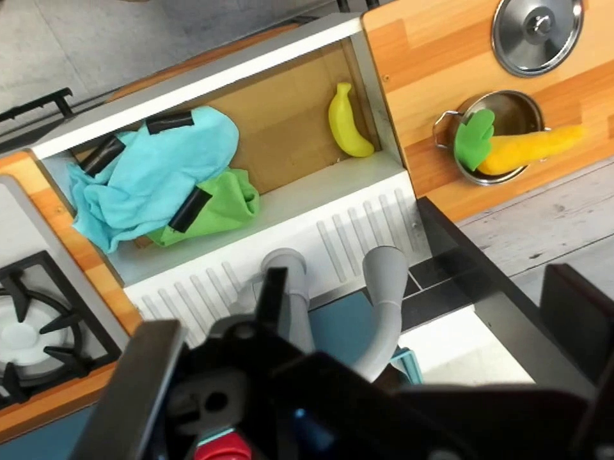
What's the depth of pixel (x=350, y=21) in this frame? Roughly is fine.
43 centimeters.

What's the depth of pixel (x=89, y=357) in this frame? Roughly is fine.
51 centimeters.

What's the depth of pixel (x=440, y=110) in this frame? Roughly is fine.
47 centimeters.

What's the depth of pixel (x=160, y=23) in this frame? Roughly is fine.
92 centimeters.

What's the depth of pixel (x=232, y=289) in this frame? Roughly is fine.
52 centimeters.

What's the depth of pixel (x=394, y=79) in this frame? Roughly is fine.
45 centimeters.

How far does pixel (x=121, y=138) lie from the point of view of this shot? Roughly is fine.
52 centimeters.

